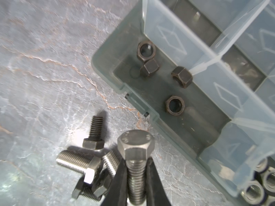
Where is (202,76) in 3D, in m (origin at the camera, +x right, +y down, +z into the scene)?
(0.064, -0.025, 0.115)

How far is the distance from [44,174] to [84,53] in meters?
0.151

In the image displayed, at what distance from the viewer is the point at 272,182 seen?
0.136 m

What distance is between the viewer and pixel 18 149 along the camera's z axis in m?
0.145

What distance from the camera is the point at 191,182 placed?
0.478 feet

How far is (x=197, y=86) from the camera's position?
0.454ft

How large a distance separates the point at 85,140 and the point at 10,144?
0.108 m

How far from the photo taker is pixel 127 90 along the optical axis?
0.321ft

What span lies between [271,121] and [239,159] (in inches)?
1.52

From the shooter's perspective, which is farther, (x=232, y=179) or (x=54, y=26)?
(x=54, y=26)

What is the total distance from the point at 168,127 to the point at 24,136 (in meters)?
0.181

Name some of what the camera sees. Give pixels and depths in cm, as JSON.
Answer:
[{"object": "pale dividers", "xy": [217, 58], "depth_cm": 8.7}]

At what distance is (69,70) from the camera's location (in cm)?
14.4

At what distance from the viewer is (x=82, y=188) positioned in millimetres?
133

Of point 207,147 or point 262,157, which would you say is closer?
point 262,157

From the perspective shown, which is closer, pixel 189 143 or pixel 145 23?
pixel 145 23

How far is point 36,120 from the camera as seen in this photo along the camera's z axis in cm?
14.4

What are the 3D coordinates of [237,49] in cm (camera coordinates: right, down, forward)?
(11.8, -5.9, 13.9)
